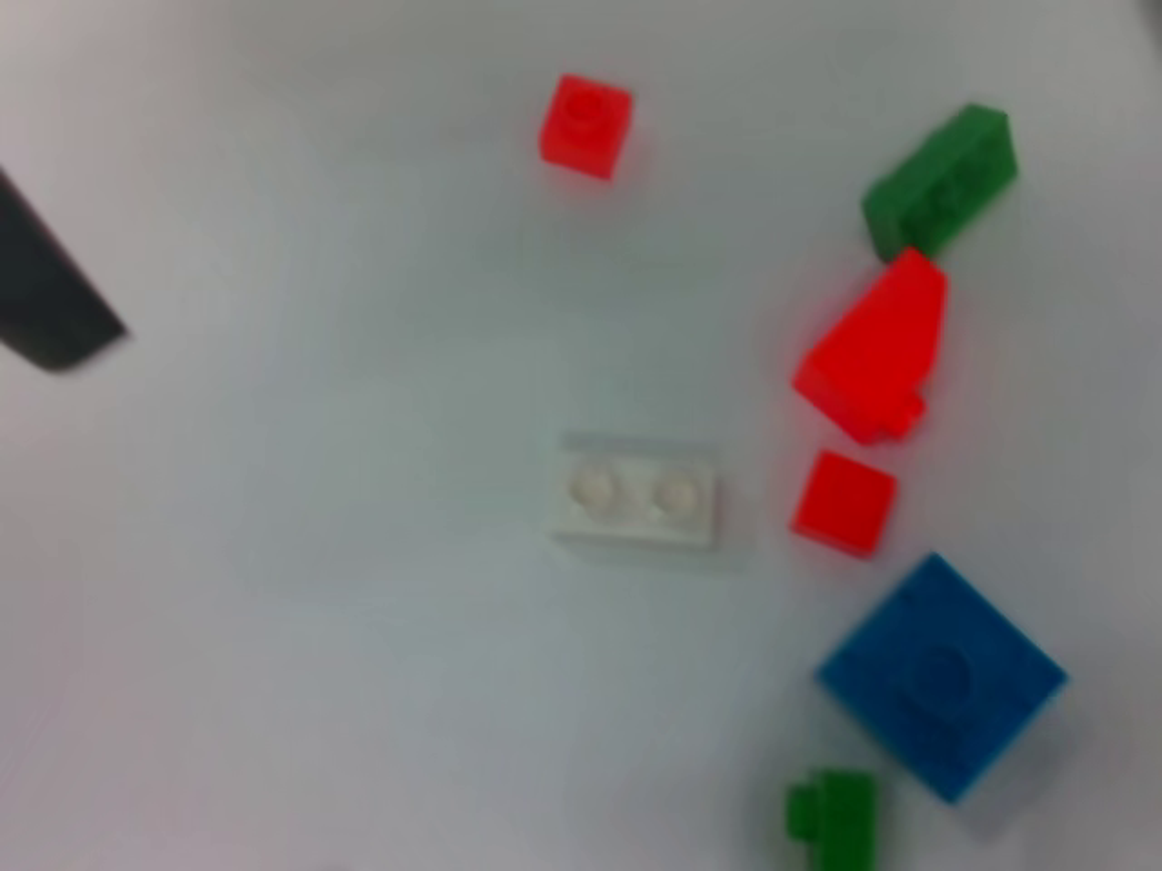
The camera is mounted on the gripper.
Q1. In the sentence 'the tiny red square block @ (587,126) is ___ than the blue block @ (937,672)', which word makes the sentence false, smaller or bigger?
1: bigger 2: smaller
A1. 1

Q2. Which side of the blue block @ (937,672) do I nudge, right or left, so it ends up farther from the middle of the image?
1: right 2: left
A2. 2

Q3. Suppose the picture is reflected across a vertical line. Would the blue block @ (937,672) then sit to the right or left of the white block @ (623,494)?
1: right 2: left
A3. 2

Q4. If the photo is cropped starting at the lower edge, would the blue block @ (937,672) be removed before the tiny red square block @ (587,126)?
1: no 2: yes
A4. 2

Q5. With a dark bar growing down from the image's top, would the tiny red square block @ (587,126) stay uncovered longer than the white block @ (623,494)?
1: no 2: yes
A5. 1

